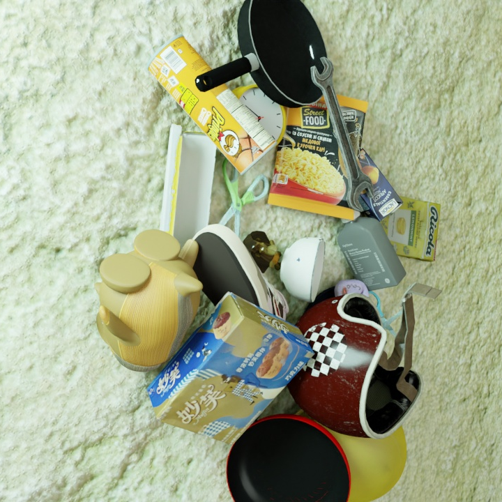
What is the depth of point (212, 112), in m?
0.935
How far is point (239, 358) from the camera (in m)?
0.922
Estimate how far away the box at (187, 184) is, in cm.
98.2
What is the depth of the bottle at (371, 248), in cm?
118.9
